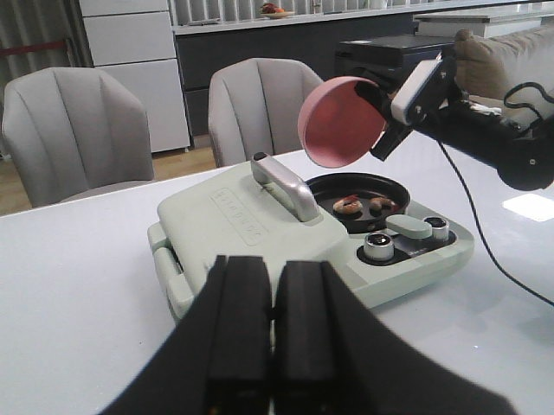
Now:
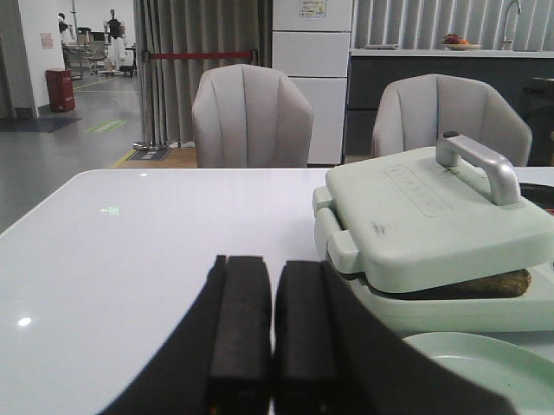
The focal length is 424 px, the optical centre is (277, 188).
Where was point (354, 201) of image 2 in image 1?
[186, 239]
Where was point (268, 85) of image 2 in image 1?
[88, 86]
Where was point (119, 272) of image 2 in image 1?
out of view
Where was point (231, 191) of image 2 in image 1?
[64, 233]
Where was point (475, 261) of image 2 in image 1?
hidden
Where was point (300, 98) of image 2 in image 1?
[128, 96]
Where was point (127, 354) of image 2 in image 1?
out of view
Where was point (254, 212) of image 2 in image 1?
[94, 253]
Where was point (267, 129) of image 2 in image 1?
[98, 134]
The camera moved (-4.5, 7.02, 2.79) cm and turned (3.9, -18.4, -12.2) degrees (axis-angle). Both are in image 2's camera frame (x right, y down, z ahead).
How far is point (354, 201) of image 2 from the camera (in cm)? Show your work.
Match in image 1: (186, 239)
Lens distortion: small
Corrected for the turn = (186, 239) rotated by (-3.9, 18.4, 12.2) degrees = (311, 261)
Disparity in y = 261 − 201 = 60 px
Pixels from centre = 261 − 188 = 73 px
Depth = (focal length × move down − pixels from centre × move ahead) / disparity = (424 × 7.02 − 73 × 2.79) / 60 = (2976.48 − 203.67) / 60 = 2772.81 / 60 = 46.2 cm
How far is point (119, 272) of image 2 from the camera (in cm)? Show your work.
Match in image 1: out of view, so can't triangulate
Estimated depth ≈ 50.7 cm
